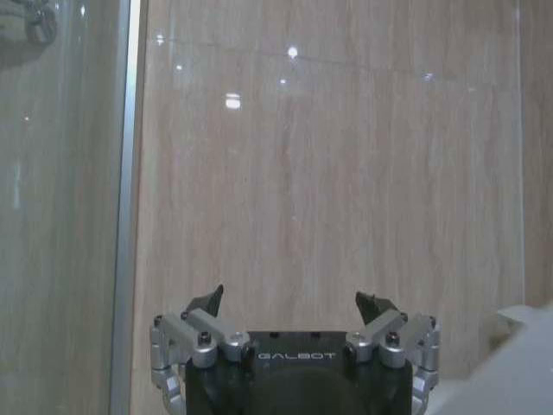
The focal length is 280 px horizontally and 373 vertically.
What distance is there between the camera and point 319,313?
71.8 centimetres

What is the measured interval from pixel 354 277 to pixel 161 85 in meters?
0.618

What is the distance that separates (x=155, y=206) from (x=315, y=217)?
0.397 meters

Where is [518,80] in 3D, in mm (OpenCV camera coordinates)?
(720, -296, 827)

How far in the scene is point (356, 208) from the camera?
74.3 centimetres

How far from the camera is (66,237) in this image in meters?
0.558

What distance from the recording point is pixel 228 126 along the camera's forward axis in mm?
713

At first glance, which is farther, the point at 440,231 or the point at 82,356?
the point at 440,231

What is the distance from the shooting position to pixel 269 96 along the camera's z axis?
0.728m

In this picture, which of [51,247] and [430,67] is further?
[430,67]

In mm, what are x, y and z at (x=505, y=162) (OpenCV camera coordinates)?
(662, -110, 804)

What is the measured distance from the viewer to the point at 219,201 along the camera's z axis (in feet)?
2.296

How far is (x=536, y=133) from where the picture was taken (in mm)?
793

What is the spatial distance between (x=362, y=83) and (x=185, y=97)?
1.538 feet

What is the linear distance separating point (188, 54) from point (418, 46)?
635 millimetres

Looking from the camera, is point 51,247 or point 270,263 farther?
point 270,263

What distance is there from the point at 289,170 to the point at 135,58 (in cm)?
42.0

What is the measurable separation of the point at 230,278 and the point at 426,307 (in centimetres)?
52.8

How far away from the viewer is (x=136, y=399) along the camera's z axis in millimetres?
647

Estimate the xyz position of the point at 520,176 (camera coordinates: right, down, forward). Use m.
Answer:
(0.712, -0.079, 0.809)

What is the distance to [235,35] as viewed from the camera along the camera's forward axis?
0.729 meters
